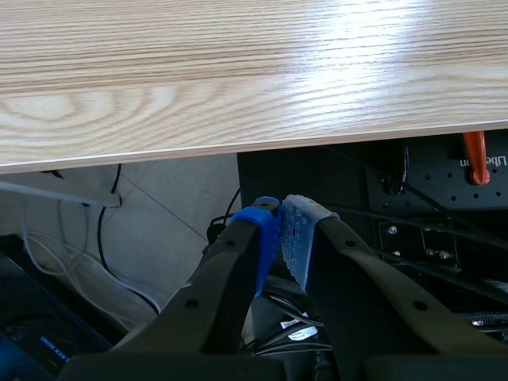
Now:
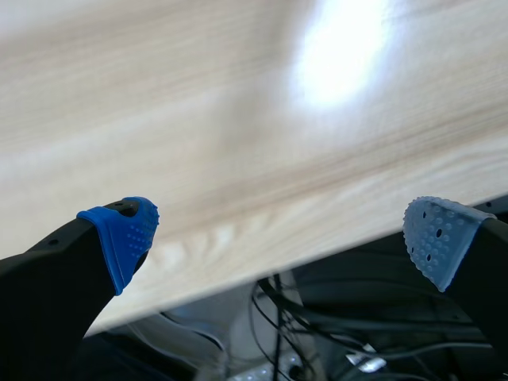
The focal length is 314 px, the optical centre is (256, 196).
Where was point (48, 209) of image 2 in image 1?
out of view
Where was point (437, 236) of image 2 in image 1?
on the gripper
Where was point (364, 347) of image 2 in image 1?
[302, 314]
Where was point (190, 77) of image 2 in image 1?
out of view
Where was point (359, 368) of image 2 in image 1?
[289, 334]
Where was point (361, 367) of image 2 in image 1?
[291, 334]
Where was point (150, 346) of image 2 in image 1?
[83, 297]
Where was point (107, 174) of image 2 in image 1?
out of view
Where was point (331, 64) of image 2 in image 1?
out of view
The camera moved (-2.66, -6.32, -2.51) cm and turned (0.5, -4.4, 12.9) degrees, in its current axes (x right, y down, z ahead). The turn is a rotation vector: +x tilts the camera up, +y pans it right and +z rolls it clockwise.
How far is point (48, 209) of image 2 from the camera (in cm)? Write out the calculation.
In image 1: out of view, so can't triangulate
Estimated depth ≈ 19.7 cm
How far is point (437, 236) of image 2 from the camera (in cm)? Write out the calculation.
In image 1: it moves with the camera, so can't triangulate
Estimated depth ≈ 9.3 cm
